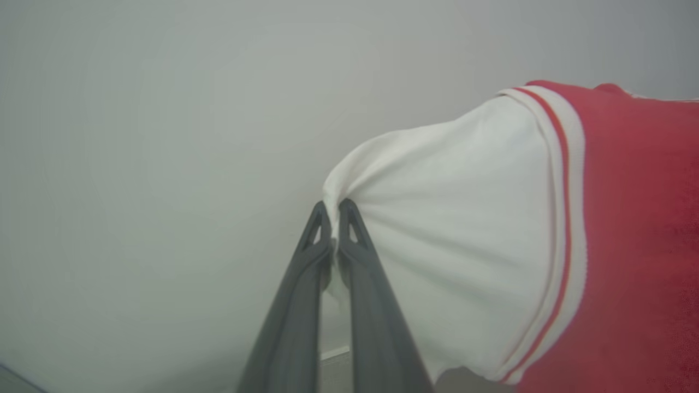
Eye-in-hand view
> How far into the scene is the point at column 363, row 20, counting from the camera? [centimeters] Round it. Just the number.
31
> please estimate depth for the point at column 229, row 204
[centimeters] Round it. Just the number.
39
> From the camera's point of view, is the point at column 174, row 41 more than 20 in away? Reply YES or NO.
NO
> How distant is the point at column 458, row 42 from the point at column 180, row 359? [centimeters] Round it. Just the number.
74
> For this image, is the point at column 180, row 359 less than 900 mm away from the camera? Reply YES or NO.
YES
